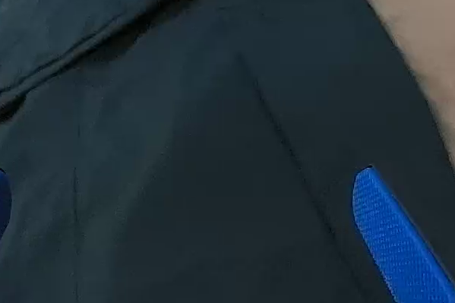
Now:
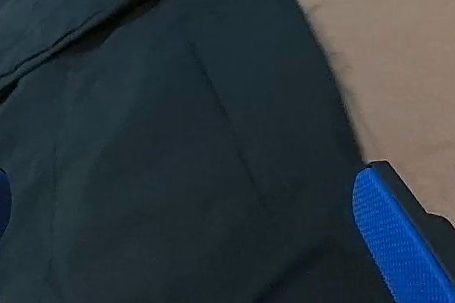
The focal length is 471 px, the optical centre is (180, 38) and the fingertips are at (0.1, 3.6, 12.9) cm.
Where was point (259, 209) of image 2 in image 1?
[341, 271]
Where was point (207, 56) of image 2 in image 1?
[266, 77]
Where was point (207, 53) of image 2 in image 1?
[266, 72]
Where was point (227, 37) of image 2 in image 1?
[290, 53]
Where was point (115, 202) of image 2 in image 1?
[159, 261]
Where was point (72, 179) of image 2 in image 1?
[99, 224]
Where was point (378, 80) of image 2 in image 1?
out of view
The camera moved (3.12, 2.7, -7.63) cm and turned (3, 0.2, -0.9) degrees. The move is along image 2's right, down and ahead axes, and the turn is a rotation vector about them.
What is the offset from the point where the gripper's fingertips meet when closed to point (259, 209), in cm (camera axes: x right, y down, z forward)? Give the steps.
Match in image 1: (341, 271)
Lens distortion: too large to triangulate
Estimated depth ≈ 25.6 cm
Right of the camera ≈ 4.6 cm
Down from the camera ≈ 9.9 cm
Offset = (right, down, depth) − fingertips = (4.6, 9.9, 25.6) − (0.1, 3.6, 12.9) = (4.5, 6.3, 12.7) cm
If I closed now, would that point be between the fingertips? no
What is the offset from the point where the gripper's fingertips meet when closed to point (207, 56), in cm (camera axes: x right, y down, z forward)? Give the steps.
Match in image 1: (266, 77)
Lens distortion: small
With the camera's turn undone = (266, 77) rotated by (-3, -0.2, 0.9) degrees = (264, 103)
Shift in x = 264 − 207 = 57 px
Pixels from centre = 264 − 180 = 84 px
Depth = (focal length × move right − pixels from centre × move ahead) ÷ shift = (471 × 3.12 − 84 × (-7.63)) ÷ 57 = (1469.52 − (-640.92)) ÷ 57 = 2110.44 ÷ 57 = 37.0 cm
Right of the camera = (x − centre x) × depth ÷ focal length = (207 − 180) × 37.0 ÷ 471 = 2.1 cm
Down from the camera = (y − centre y) × depth ÷ focal length = (56 − 38) × 37.0 ÷ 471 = 1.4 cm
Offset = (right, down, depth) − fingertips = (2.1, 1.4, 37.0) − (0.1, 3.6, 12.9) = (2.0, -2.2, 24.1) cm
If I closed now, would that point be between the fingertips? no
